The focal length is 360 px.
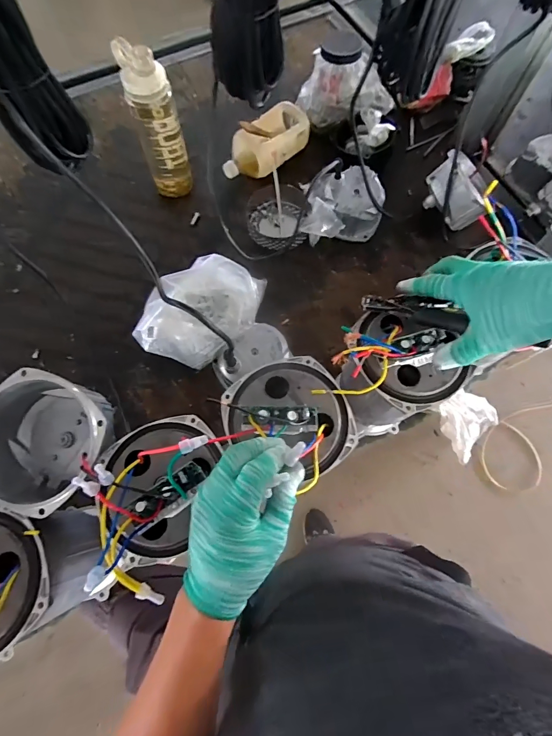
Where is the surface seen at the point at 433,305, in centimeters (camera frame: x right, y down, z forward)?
(18.4, -7.3, 42.2)

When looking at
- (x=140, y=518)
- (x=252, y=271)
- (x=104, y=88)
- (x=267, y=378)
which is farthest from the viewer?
(x=104, y=88)

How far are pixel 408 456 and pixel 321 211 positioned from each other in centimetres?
105.8

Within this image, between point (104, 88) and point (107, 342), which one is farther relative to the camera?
point (104, 88)

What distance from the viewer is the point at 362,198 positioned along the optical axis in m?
0.709

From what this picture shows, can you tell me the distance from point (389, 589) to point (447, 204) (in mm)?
675

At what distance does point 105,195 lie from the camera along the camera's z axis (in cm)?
79.2

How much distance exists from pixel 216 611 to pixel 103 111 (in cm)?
105.1

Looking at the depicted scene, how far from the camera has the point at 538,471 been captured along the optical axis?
4.561 ft

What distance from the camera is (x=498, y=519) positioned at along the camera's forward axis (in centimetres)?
134.7

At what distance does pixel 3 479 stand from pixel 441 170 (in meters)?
0.851

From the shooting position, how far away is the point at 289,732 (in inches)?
9.20

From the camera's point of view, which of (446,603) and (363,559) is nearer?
(446,603)

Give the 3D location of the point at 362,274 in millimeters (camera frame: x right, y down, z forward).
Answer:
(179, -192, 743)

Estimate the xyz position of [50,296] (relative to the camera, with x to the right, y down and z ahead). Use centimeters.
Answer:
(-39.4, -12.6, 63.1)

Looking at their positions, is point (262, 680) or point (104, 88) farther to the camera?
point (104, 88)

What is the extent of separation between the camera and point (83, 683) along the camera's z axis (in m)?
1.402

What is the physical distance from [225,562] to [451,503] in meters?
1.351

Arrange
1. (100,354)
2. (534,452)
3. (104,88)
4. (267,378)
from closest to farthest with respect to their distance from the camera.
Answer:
(267,378)
(100,354)
(104,88)
(534,452)

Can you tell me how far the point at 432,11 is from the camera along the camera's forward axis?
391 mm

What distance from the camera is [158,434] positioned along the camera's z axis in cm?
38.9

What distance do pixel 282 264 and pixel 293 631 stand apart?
570 mm

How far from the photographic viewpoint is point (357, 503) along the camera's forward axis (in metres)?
1.361
